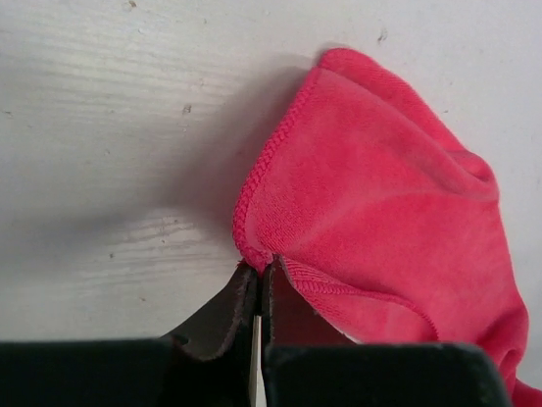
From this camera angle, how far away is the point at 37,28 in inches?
5.40

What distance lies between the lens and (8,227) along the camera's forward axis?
149 millimetres

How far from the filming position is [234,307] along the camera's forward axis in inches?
3.63

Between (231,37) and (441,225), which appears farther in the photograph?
(441,225)

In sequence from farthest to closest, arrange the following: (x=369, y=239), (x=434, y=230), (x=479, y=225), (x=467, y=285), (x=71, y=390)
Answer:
(x=467, y=285), (x=479, y=225), (x=434, y=230), (x=369, y=239), (x=71, y=390)

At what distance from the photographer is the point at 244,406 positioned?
7.0cm

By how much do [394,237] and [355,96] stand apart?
0.112 metres

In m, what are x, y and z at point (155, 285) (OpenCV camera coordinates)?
(-0.056, 0.040, 0.188)

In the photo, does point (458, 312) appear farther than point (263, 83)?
Yes

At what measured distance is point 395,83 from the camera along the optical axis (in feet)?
0.741

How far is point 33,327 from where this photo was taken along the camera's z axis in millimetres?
163

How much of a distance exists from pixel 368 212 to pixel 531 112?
9.30 inches

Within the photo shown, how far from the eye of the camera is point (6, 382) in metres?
0.032

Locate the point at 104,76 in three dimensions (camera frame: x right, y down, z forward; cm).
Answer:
(-6.6, -5.0, 15.2)

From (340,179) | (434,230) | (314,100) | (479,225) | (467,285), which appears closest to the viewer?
(314,100)

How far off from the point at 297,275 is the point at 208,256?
52 mm

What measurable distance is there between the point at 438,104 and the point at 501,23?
0.094m

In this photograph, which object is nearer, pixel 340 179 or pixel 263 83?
pixel 263 83

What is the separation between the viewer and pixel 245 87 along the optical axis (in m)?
0.186

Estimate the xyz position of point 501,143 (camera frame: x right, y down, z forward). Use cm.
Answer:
(21.0, -5.4, 33.5)

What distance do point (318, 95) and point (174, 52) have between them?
0.244 ft

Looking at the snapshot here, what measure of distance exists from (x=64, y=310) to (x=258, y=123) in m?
0.123

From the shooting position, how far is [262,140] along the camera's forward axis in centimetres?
19.9
